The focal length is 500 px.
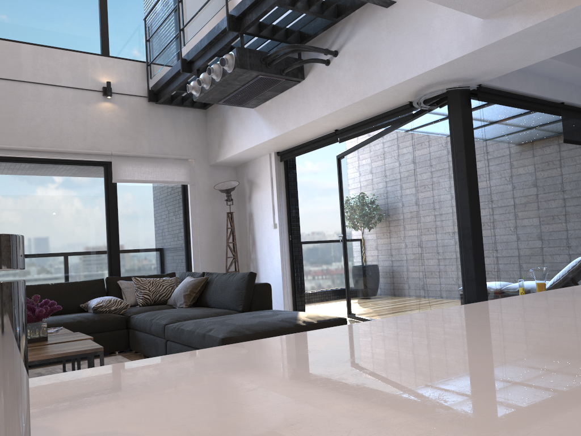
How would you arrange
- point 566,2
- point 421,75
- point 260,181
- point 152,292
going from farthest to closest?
point 260,181, point 152,292, point 421,75, point 566,2

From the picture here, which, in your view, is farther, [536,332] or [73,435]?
[536,332]

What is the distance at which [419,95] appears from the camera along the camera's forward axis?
413 cm

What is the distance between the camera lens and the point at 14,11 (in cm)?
555

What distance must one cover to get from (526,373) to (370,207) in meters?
5.22

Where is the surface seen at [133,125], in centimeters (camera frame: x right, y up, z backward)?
(-191, 121, -611)

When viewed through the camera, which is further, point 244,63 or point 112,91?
point 112,91

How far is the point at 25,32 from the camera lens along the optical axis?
5593 millimetres

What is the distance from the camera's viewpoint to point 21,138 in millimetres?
5421

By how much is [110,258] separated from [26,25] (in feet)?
9.04

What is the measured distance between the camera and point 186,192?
648cm

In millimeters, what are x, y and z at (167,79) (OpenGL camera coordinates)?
(-1421, 1681, -5795)

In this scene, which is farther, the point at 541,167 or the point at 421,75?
the point at 541,167

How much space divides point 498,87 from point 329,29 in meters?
1.52

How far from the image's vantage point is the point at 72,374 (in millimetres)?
528

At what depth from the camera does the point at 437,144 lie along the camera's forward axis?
4.30 meters

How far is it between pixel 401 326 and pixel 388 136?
461 centimetres

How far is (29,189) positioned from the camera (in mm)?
5500

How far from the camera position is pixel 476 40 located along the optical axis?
3226mm

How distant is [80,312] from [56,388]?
199 inches

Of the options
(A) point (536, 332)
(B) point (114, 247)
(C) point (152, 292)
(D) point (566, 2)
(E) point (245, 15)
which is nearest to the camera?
(A) point (536, 332)

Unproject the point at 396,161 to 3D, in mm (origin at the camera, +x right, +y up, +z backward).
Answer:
(1052, 635, -4976)

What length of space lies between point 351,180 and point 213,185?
6.07 feet
